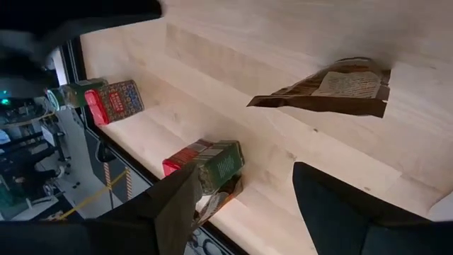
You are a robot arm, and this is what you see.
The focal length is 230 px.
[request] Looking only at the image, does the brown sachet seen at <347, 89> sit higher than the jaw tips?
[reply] Yes.
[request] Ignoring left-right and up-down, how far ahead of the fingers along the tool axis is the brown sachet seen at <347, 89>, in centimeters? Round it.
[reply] Roughly 6 centimeters ahead of the tips.
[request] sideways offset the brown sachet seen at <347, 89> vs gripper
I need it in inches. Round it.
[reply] Just about 3 inches to the right.
